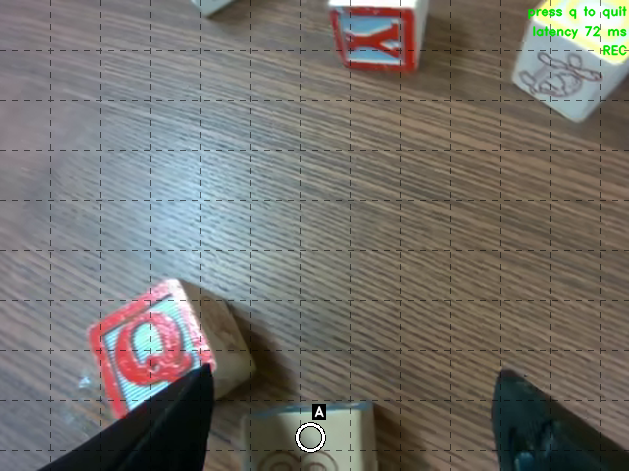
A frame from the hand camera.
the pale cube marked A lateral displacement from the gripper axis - 0.9 centimetres to the left
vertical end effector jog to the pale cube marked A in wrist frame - 1.3 centimetres down
